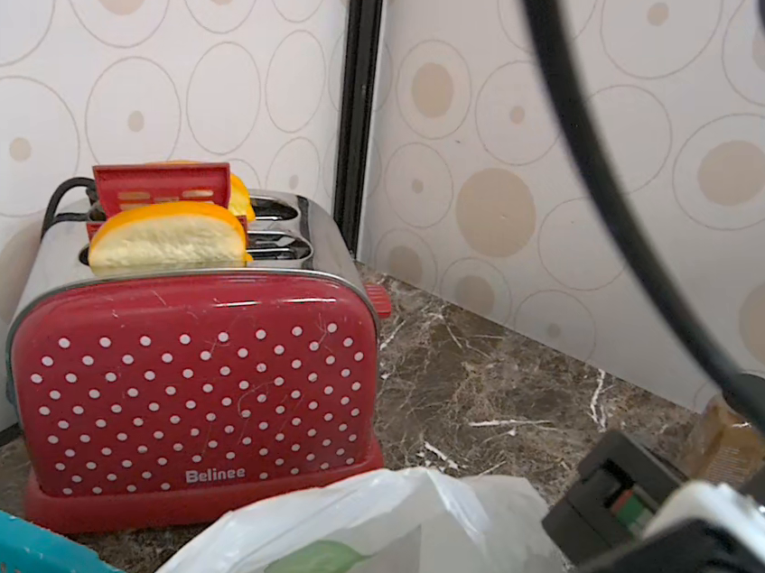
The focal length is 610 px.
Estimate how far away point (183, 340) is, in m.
0.383
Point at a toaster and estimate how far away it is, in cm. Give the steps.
Position in the image: (194, 385)
Edges: (7, 350), (377, 350)
Size in the image = 377 - 7 = 370 px
True size: about 23.7 cm
Depth = focal length * true size / size in the image = 610 * 23.7 / 370 = 39.1 cm
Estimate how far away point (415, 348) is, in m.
0.682
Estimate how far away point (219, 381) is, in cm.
40.3
